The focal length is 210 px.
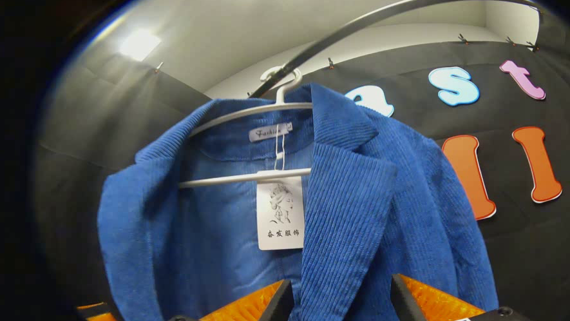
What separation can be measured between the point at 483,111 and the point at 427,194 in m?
0.669

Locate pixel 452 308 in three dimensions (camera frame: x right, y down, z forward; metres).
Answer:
(0.081, 0.085, 0.052)

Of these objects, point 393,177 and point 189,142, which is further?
point 189,142

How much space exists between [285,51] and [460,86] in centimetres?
173.9

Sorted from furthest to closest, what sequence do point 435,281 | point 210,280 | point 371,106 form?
point 371,106, point 210,280, point 435,281

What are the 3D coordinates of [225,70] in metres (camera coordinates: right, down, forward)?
(-0.717, -1.141, 2.062)

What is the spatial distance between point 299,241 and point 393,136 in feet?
0.562

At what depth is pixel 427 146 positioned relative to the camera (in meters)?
0.205

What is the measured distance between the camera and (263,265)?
20.9cm

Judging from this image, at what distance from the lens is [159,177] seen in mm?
162

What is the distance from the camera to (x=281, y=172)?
0.219 m

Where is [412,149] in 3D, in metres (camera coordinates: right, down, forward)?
(0.145, -0.019, 0.207)

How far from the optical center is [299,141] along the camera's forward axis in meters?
0.250

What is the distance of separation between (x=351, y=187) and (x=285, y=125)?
0.440ft

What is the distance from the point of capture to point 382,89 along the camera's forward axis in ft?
2.503

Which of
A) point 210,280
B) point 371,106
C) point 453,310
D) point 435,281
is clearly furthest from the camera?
point 371,106

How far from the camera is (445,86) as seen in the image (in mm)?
588

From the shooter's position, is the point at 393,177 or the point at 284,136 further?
the point at 284,136

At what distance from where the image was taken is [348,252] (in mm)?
139

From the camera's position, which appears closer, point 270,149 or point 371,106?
point 270,149

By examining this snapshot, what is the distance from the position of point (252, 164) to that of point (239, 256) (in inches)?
4.84

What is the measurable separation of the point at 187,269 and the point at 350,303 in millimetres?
178

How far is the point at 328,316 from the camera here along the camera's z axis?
0.418 feet
